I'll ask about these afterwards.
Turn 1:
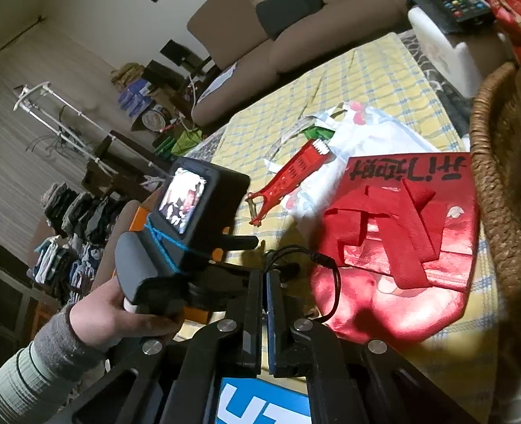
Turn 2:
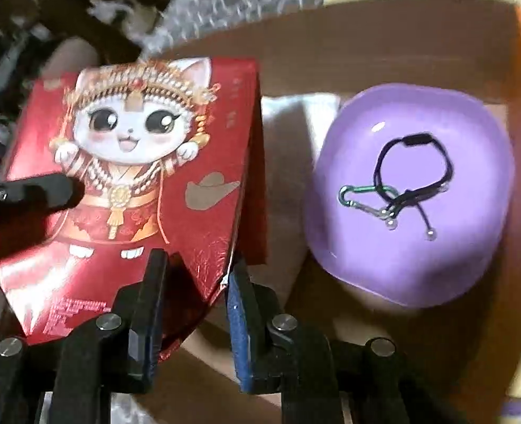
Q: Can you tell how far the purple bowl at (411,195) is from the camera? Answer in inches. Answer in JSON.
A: {"value_in": 7}
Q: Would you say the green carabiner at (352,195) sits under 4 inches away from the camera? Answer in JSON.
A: {"value": false}
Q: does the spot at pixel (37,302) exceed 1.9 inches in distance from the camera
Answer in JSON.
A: {"value": true}
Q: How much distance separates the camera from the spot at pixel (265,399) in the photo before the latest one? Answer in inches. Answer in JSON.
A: {"value_in": 6}
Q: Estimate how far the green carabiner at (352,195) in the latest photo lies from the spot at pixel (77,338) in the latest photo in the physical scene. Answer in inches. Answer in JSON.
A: {"value_in": 7}
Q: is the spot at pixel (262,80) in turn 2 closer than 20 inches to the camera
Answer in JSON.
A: {"value": true}
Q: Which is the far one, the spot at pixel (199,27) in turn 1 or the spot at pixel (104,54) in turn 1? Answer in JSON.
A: {"value": "spot at pixel (104,54) in turn 1"}
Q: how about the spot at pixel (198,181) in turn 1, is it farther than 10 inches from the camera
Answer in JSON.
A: {"value": false}
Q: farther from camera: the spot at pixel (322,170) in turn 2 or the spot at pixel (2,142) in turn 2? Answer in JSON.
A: {"value": "spot at pixel (2,142) in turn 2"}
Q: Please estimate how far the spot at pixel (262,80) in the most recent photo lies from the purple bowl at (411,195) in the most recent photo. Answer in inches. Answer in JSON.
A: {"value_in": 6}
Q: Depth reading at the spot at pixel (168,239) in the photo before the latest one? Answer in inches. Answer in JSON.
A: {"value_in": 6}
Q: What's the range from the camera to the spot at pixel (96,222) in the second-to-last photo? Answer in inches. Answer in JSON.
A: {"value_in": 44}
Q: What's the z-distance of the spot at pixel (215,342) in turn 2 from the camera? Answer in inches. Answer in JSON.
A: {"value_in": 9}
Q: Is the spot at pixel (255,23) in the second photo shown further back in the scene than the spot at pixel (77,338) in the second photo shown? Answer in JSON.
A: {"value": true}
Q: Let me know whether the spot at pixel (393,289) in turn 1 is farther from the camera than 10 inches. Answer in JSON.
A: {"value": false}
